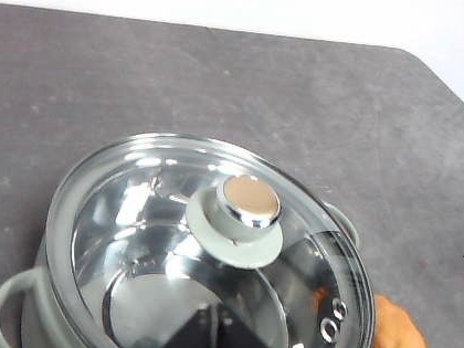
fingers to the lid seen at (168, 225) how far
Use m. 0.319 metres
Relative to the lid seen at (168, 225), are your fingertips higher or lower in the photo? lower
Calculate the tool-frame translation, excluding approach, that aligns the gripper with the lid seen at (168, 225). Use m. left by 0.042 metres and down by 0.089 metres
